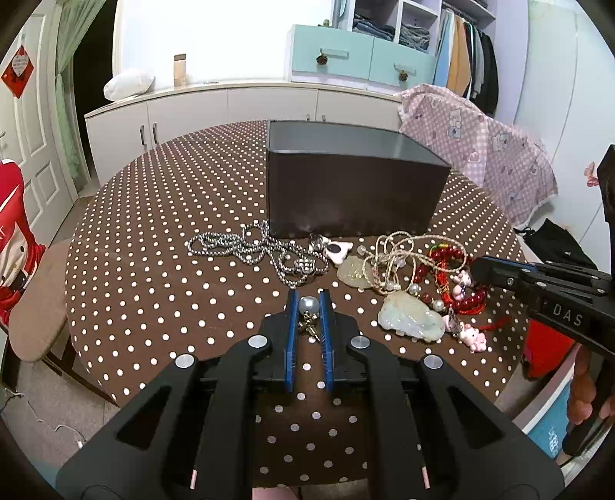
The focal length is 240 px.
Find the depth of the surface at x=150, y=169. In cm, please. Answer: 25.4 centimetres
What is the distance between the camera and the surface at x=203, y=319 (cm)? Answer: 11.5 centimetres
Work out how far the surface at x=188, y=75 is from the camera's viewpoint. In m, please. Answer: 1.002 metres
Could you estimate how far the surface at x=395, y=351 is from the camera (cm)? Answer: 11.2 centimetres
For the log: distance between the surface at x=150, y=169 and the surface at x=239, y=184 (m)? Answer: 0.144 metres
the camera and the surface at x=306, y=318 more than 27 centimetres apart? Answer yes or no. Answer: no
